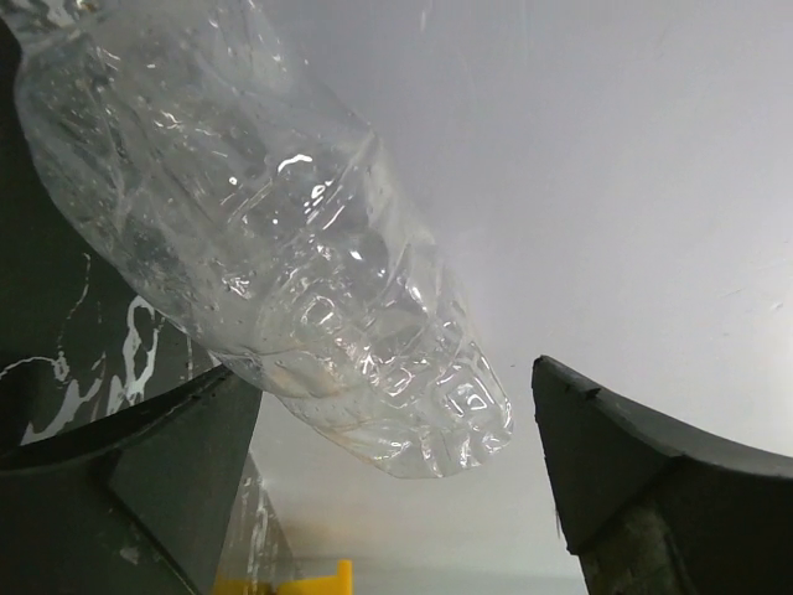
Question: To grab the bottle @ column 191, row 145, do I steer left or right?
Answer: Left.

